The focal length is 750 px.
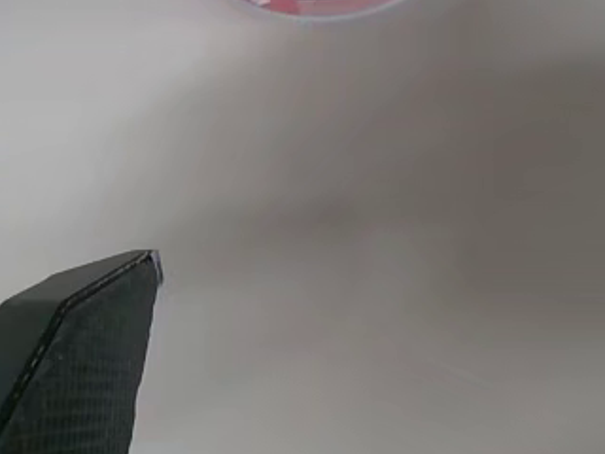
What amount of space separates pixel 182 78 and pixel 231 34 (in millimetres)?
14

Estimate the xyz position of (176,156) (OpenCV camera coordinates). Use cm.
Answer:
(-2.5, -1.5, 15.5)

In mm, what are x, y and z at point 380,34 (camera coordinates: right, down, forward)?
(17, -41, 157)

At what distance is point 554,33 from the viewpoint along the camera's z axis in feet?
0.497

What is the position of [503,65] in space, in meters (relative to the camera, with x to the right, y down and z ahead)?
(0.042, -0.034, 0.152)

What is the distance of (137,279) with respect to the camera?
0.324 feet

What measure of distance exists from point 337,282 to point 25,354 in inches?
3.12

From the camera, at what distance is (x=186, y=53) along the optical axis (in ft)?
0.527

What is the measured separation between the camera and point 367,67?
0.512 feet

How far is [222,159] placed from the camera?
15.4 centimetres

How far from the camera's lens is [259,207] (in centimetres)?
15.1

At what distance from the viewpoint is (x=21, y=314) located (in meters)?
0.077

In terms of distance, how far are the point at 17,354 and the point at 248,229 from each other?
0.263 ft

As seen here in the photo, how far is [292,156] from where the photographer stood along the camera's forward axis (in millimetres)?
153

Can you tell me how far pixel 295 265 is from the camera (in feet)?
0.477
